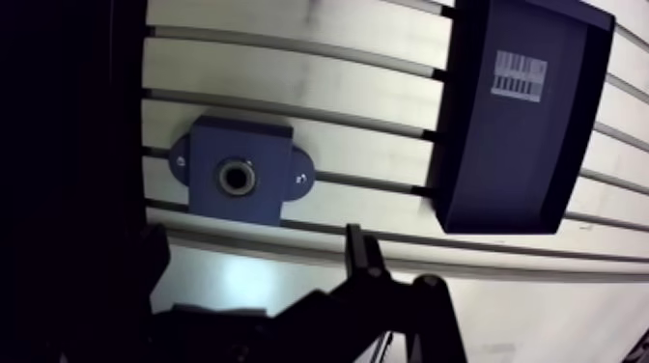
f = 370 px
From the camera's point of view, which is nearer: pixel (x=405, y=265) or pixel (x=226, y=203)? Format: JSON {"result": "pixel (x=226, y=203)"}
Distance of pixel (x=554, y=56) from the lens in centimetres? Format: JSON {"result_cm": 25}
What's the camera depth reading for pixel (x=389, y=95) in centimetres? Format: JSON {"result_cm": 27}
